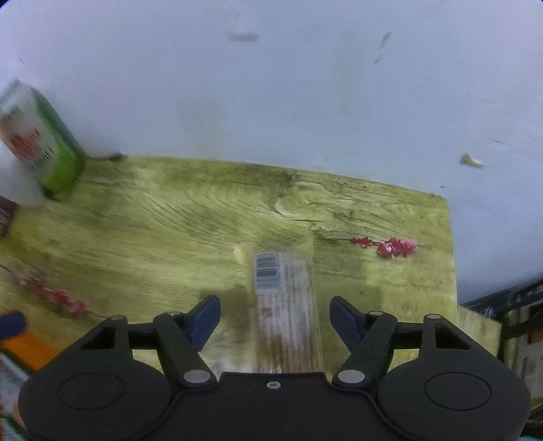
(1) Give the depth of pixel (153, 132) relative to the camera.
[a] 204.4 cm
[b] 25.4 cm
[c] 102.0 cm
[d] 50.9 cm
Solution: b
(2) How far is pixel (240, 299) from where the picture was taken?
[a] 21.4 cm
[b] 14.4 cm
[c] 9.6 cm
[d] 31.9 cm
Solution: a
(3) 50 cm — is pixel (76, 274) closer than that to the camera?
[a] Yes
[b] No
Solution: a
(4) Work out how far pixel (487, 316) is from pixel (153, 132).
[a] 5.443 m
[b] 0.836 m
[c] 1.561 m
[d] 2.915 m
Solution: b
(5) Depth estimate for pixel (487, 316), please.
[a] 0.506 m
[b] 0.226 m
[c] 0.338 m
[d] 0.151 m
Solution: a
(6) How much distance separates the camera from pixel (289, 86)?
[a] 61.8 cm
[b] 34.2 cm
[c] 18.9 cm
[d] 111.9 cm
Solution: c
